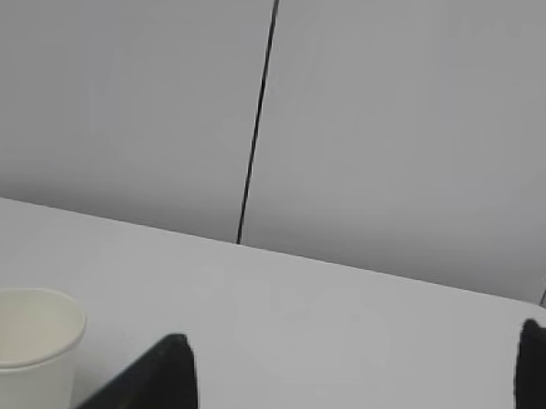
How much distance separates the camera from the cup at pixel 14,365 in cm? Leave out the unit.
32.5

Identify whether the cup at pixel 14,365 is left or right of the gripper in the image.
left

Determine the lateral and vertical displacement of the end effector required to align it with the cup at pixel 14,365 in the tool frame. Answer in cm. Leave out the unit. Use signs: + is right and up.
-17.7, -12.0

